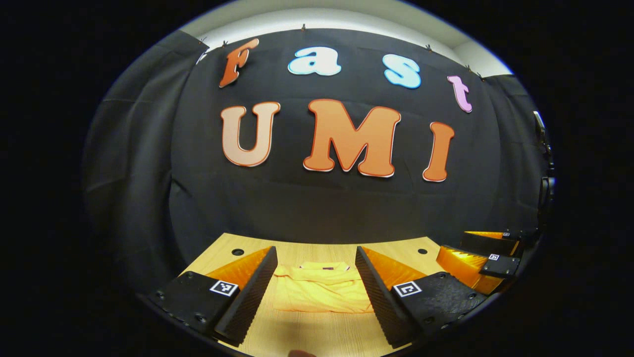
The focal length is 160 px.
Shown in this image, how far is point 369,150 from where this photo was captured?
55.0cm

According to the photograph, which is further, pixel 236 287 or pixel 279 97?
pixel 279 97

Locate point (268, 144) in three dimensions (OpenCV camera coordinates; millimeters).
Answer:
(-181, -157, 553)

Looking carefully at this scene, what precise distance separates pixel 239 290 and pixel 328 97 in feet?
2.03

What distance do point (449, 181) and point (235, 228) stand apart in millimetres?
1060

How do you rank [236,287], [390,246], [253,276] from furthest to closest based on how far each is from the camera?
[390,246], [253,276], [236,287]

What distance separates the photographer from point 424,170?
1.852ft

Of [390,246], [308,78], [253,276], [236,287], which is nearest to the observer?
[236,287]

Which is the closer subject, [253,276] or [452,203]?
[253,276]

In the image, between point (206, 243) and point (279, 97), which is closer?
point (279, 97)

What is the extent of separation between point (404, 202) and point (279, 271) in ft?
1.96

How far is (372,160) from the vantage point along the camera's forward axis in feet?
1.84

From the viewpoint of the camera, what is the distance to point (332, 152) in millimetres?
555

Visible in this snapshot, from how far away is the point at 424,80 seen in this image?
45.3 cm

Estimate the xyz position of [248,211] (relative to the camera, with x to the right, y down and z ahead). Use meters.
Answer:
(-0.293, 0.147, 0.626)

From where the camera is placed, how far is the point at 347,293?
0.37m

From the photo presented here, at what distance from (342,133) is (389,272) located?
0.52 m

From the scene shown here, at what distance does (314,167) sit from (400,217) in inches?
18.54

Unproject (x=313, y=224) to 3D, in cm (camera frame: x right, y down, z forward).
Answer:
(-1.4, 20.2, 64.1)

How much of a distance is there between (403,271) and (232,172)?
65.5cm

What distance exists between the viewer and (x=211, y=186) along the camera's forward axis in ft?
1.97

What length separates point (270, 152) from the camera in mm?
562

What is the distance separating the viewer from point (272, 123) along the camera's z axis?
533 millimetres
